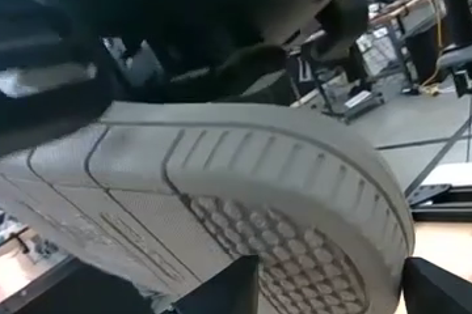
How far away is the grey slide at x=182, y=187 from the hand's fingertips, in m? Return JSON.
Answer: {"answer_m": 0.044}
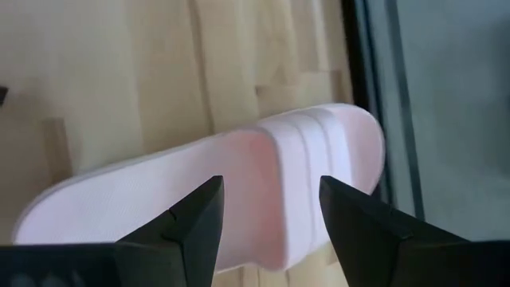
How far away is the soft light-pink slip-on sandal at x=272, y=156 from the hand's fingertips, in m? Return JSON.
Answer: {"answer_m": 0.037}
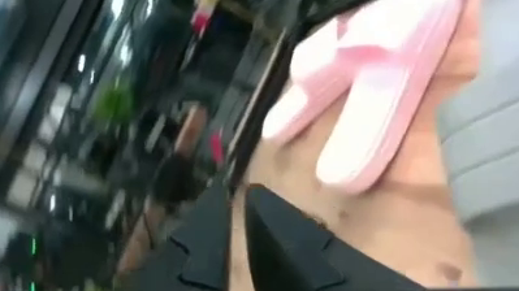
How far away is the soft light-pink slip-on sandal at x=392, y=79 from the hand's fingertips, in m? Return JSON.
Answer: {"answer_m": 0.327}
